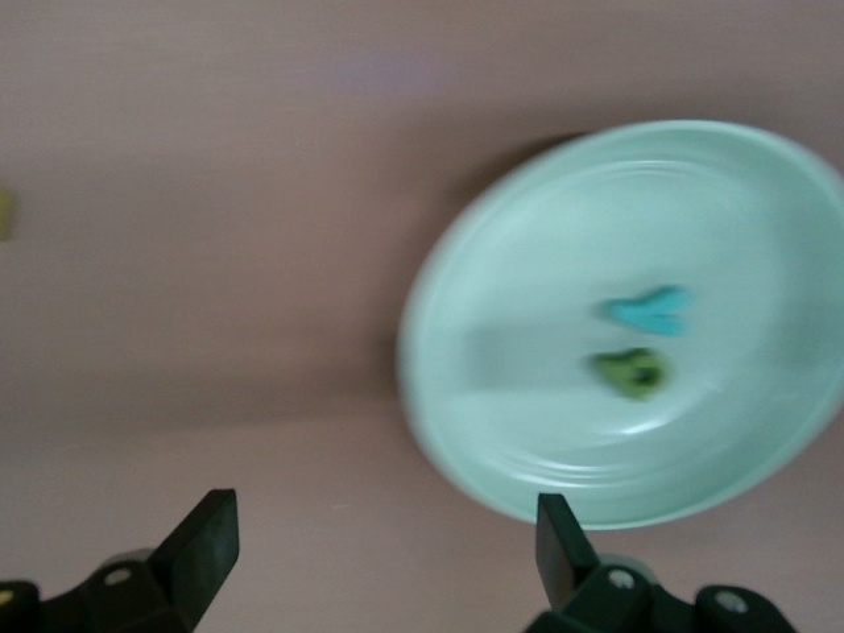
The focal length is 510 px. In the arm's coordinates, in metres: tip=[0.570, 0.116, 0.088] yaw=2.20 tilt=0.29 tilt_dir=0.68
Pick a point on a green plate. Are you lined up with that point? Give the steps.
Green plate: pixel (739, 198)
Where the gripper would land: (397, 366)
Offset right in the picture ≈ 0.144 m
Offset up in the picture ≈ 0.081 m
Picture right, in the arm's axes = (cos(yaw), sin(yaw)) = (cos(2.20), sin(2.20)) = (-0.589, 0.808)
Picture up, in the arm's axes = (-sin(yaw), cos(yaw)) = (-0.808, -0.589)
Move = offset right × picture right + offset up × picture up = 0.144 × (-0.589, 0.808) + 0.081 × (-0.808, -0.589) = (-0.150, 0.069) m
Target = tip + move = (0.570, 0.116) + (-0.150, 0.069) = (0.420, 0.185) m
Distance to move = √((-0.150)² + 0.069²) = 0.165 m
Lined up (within 0.02 m)? 0.165 ≥ 0.02, so no
